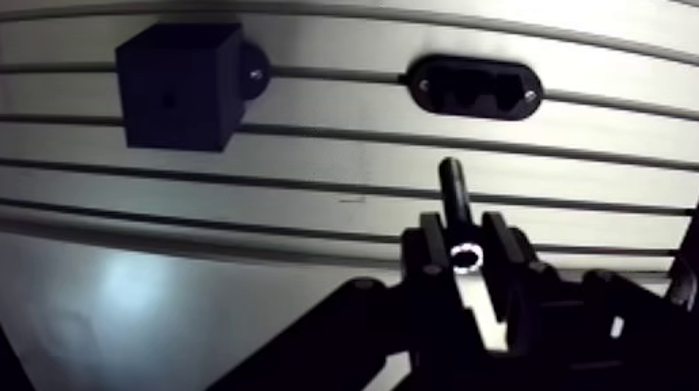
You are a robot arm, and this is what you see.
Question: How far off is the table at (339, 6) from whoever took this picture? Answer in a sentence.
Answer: From the lens, the table at (339, 6) is about 36.6 cm away.

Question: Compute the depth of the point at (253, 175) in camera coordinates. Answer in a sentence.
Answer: From the lens, the point at (253, 175) is about 44.1 cm away.

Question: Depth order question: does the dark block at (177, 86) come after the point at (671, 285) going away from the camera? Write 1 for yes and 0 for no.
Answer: 0

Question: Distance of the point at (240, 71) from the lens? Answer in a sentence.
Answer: Along the camera's viewing axis, the point at (240, 71) is 37.3 cm out.

